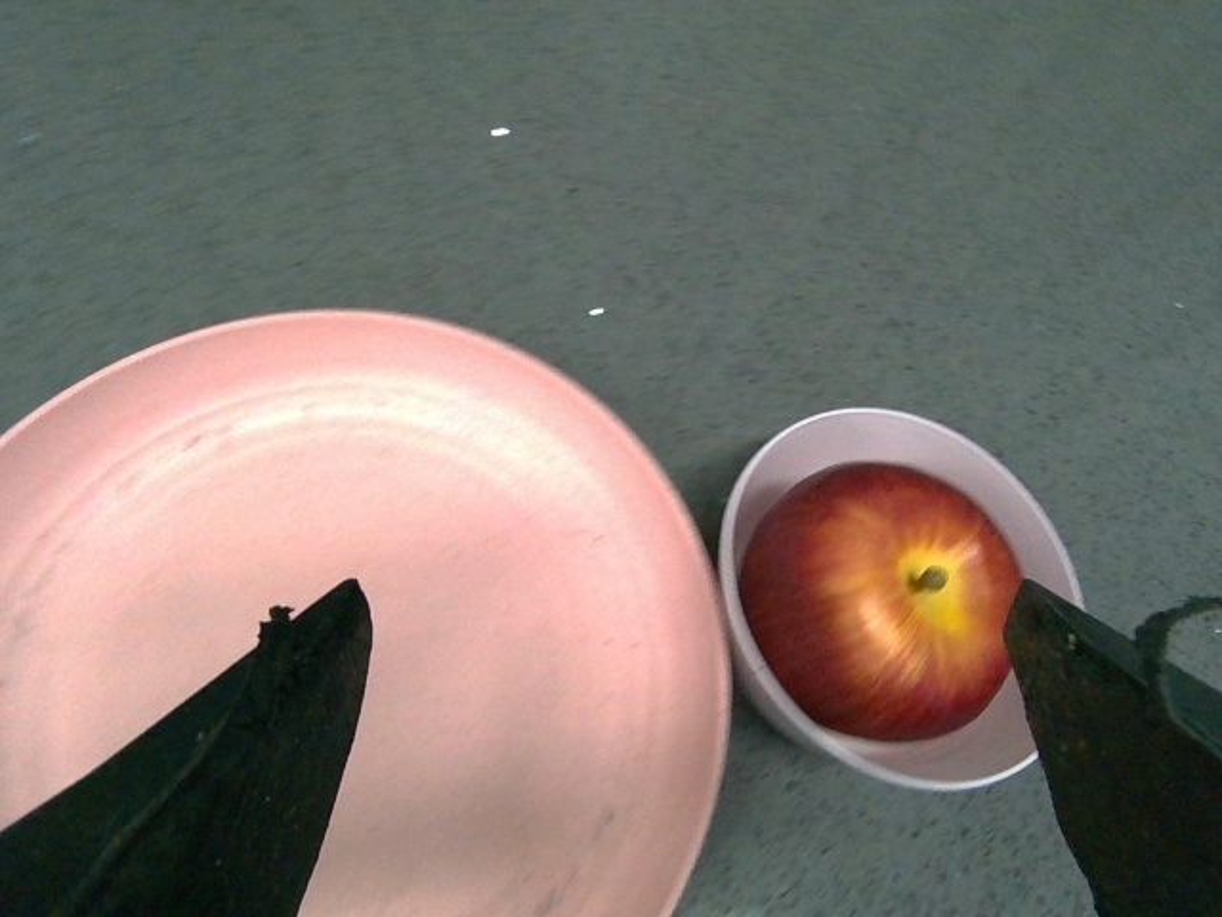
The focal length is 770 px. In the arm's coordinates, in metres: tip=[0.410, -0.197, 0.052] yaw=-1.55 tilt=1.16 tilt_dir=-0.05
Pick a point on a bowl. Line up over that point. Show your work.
Bowl: at (955, 765)
Going straight down, the gripper lands at: (556, 825)
Error right in the image: about 0.108 m
Error up in the image: about 0.014 m
Image right, in the arm's axes = (cos(yaw), sin(yaw)) = (cos(-1.55), sin(-1.55)) = (0.021, -1.000)
Image up, in the arm's axes = (-sin(yaw), cos(yaw)) = (1.000, 0.021)
Move = error right * image right + error up * image up = 0.108 * (0.021, -1.000) + 0.014 * (1.000, 0.021) = (0.016, -0.108) m
Target = tip + move = (0.410, -0.197) + (0.016, -0.108) = (0.426, -0.305) m
Length of the move = sqrt(0.016^2 + (-0.108)^2) = 0.109 m
Lined up before the move (within 0.02 m)? 0.109 >= 0.02, so no
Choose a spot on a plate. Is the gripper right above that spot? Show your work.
Plate: at (382, 537)
Going straight down, the gripper lands at: (556, 825)
Error right in the image: about -0.061 m
Error up in the image: about 0.079 m
Image right, in the arm's axes = (cos(yaw), sin(yaw)) = (cos(-1.55), sin(-1.55)) = (0.021, -1.000)
Image up, in the arm's axes = (-sin(yaw), cos(yaw)) = (1.000, 0.021)
Move = error right * image right + error up * image up = -0.061 * (0.021, -1.000) + 0.079 * (1.000, 0.021) = (0.078, 0.063) m
Target = tip + move = (0.410, -0.197) + (0.078, 0.063) = (0.488, -0.134) m
Length of the move = sqrt(0.078^2 + 0.063^2) = 0.100 m
Lined up (within 0.02 m)? 0.100 >= 0.02, so no
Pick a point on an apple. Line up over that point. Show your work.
Apple: at (871, 595)
Going straight down, the gripper lands at: (556, 825)
Error right in the image: about 0.074 m
Error up in the image: about 0.047 m
Image right, in the arm's axes = (cos(yaw), sin(yaw)) = (cos(-1.55), sin(-1.55)) = (0.021, -1.000)
Image up, in the arm's axes = (-sin(yaw), cos(yaw)) = (1.000, 0.021)
Move = error right * image right + error up * image up = 0.074 * (0.021, -1.000) + 0.047 * (1.000, 0.021) = (0.049, -0.073) m
Target = tip + move = (0.410, -0.197) + (0.049, -0.073) = (0.459, -0.270) m
Length of the move = sqrt(0.049^2 + (-0.073)^2) = 0.088 m
Lined up before the move (within 0.02 m)? 0.088 >= 0.02, so no
